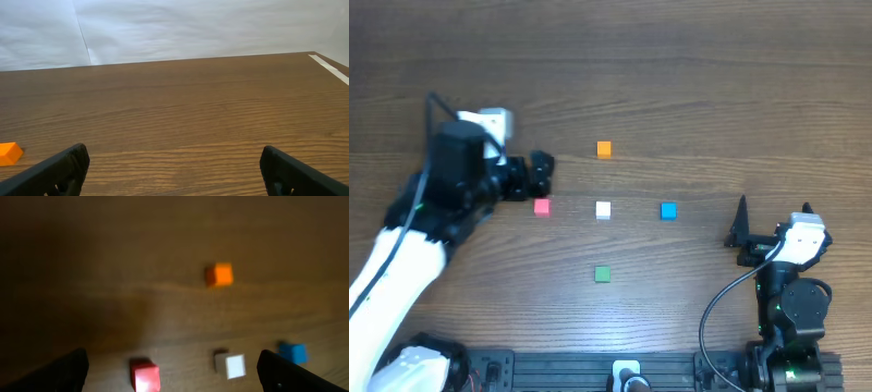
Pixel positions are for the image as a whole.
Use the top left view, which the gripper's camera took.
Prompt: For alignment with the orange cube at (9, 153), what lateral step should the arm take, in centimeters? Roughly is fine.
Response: My estimate is 27 cm left.

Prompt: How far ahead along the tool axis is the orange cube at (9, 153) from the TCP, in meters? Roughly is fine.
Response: Approximately 0.13 m.

